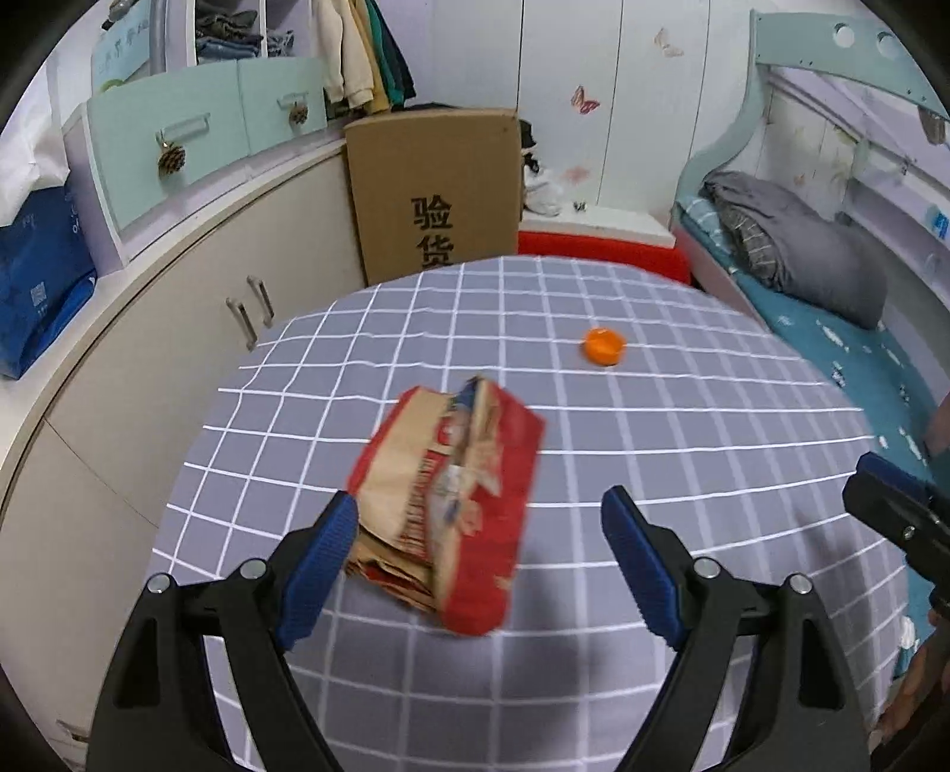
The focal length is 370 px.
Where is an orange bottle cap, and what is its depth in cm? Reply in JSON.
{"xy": [605, 344], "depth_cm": 25.3}
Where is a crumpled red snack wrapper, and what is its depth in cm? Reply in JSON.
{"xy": [453, 505], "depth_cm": 14.1}
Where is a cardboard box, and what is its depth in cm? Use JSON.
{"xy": [433, 190], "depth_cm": 82.8}
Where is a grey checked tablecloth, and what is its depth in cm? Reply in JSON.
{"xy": [682, 428], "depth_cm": 21.5}
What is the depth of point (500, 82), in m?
1.068
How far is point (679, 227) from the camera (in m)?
1.361
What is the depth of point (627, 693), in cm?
11.3
